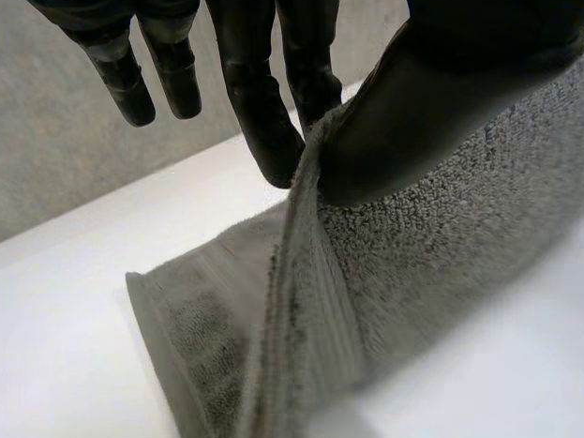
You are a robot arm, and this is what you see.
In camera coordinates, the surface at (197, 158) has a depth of 70.3 cm.
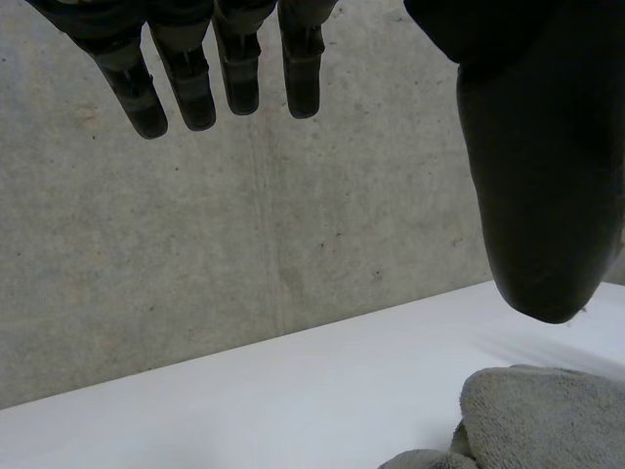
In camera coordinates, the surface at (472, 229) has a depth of 85.7 cm.
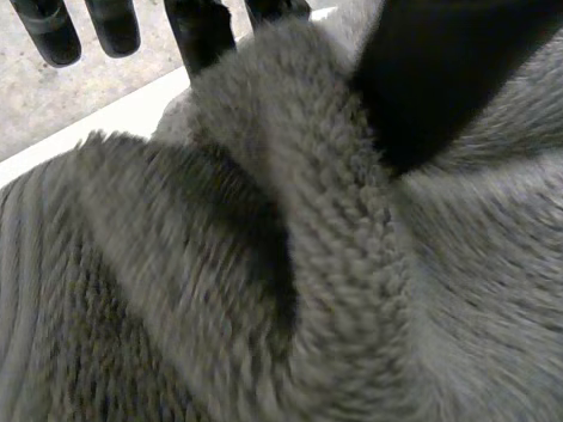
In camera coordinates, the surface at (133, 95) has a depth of 63.2 cm.
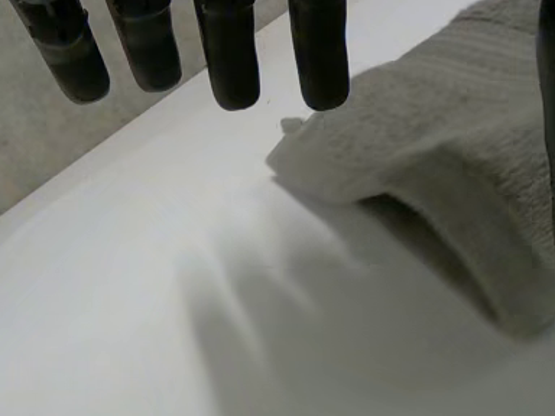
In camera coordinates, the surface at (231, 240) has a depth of 29.4 cm.
